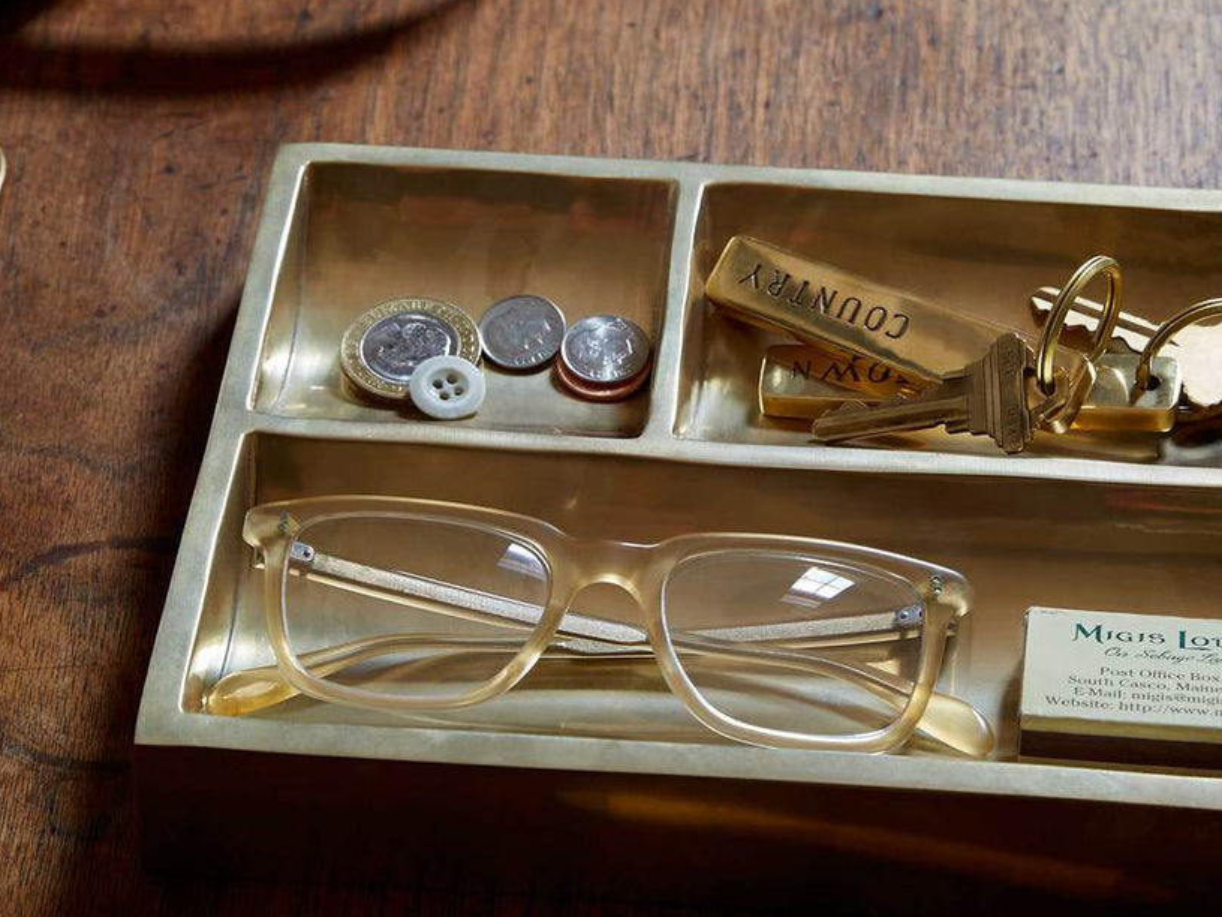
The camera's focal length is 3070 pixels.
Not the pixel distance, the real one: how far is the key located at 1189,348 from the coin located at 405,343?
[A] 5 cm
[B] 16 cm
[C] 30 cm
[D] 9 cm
[B] 16 cm
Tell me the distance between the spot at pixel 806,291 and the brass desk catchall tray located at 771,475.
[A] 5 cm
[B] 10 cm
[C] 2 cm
[A] 5 cm
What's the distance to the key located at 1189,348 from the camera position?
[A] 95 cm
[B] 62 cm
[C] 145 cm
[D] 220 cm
[B] 62 cm
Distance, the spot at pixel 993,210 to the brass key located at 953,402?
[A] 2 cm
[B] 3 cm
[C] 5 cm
[C] 5 cm
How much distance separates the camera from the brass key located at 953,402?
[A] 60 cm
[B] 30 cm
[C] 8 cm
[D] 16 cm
[A] 60 cm
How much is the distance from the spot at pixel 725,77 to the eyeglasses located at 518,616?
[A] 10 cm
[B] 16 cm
[B] 16 cm
